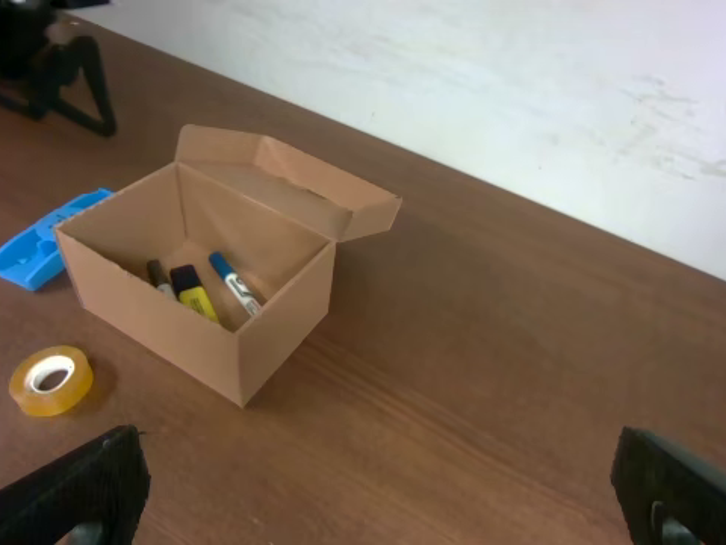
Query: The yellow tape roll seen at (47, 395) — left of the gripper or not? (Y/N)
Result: Y
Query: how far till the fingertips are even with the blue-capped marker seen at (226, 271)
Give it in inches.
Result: 15.4 in
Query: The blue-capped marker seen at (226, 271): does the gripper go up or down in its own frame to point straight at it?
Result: down
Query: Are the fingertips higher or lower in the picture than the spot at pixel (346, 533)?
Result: higher
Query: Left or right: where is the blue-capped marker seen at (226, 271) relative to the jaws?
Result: left
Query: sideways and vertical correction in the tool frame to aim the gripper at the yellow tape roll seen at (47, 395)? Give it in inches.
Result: 10.5 in left, 7.0 in down
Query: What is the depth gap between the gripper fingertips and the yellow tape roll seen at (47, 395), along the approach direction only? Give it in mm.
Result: 233 mm
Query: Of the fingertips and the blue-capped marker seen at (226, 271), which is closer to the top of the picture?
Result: the blue-capped marker seen at (226, 271)
